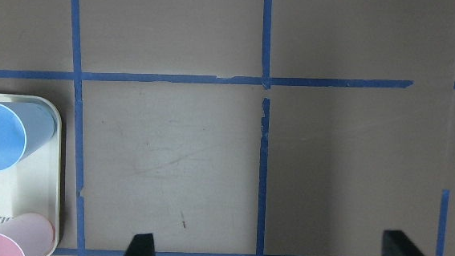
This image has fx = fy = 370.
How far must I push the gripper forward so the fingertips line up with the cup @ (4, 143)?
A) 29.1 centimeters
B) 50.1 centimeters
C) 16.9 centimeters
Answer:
A)
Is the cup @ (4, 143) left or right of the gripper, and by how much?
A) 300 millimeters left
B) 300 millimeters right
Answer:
A)
